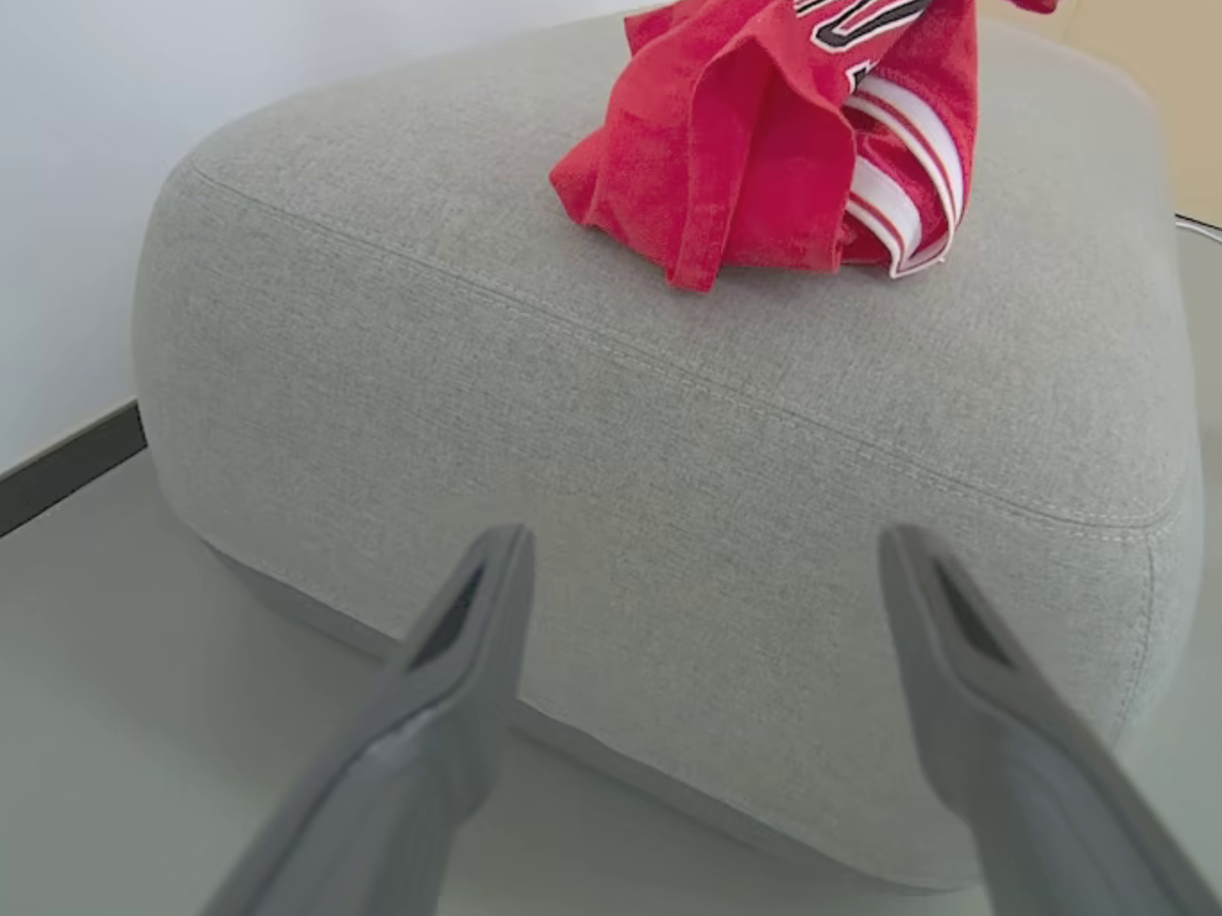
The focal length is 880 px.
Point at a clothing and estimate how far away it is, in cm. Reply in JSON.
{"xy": [775, 154], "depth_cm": 31.6}
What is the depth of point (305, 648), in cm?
55.7
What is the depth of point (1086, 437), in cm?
34.6
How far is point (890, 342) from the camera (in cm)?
35.8
